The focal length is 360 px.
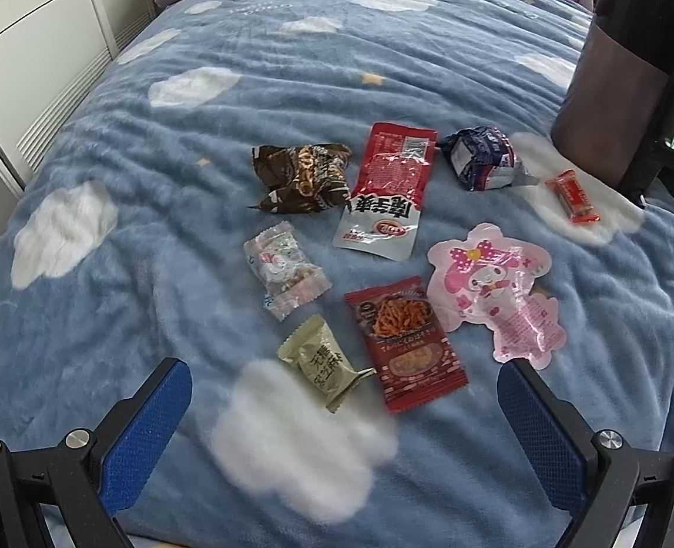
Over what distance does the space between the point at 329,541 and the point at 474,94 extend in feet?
1.46

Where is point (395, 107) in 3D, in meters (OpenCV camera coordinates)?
(0.062, -0.178, 0.356)

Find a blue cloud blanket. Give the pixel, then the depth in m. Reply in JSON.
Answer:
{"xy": [224, 36], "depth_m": 0.544}

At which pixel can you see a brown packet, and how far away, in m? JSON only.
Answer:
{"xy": [301, 177], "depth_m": 0.278}

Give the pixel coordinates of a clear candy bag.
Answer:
(284,268)

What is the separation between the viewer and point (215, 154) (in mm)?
341

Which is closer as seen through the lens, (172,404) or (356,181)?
(172,404)

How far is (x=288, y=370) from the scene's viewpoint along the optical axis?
23.0 centimetres

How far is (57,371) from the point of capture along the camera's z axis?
9.28 inches

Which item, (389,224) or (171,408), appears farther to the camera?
(389,224)

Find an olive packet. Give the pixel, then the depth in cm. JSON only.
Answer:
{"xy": [322, 363], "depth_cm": 22.4}

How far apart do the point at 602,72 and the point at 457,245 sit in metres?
0.23

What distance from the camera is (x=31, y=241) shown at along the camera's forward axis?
0.32 metres

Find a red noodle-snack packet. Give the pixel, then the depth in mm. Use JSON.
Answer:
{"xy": [403, 342], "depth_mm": 232}

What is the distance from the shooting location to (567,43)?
0.49 metres

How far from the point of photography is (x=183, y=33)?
603mm

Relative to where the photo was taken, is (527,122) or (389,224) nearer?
(389,224)

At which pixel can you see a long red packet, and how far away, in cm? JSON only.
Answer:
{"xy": [386, 183], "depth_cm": 30.0}

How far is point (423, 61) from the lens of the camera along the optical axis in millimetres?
418

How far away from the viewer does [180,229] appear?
29.8cm

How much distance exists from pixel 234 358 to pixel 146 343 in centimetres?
7.8

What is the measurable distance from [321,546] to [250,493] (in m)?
0.05

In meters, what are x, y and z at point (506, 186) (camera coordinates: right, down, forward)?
(0.158, -0.080, 0.302)
